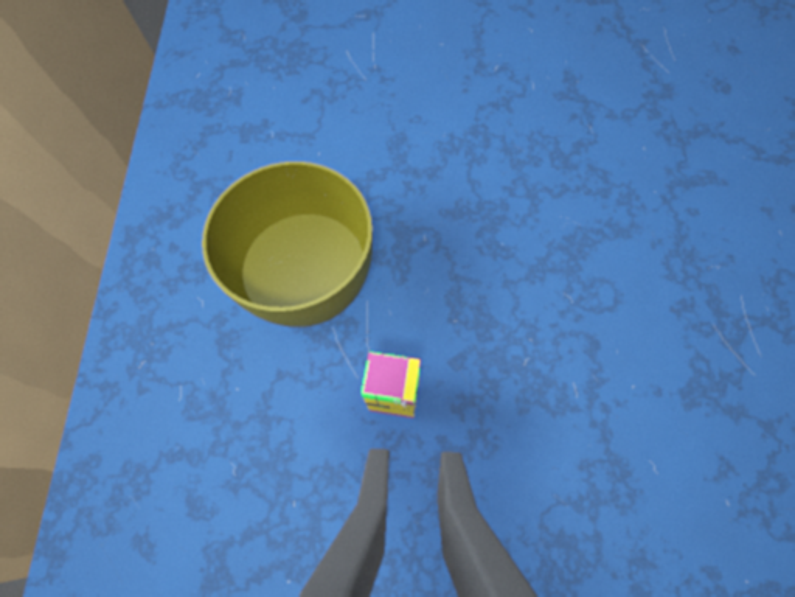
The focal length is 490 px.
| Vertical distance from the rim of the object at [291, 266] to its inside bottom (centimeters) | 5.9 cm |
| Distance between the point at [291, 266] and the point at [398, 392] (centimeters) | 16.1 cm |
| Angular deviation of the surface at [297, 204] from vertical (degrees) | 14 deg |
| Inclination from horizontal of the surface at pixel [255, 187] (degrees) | 88 deg |
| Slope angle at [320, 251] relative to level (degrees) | 0 deg |
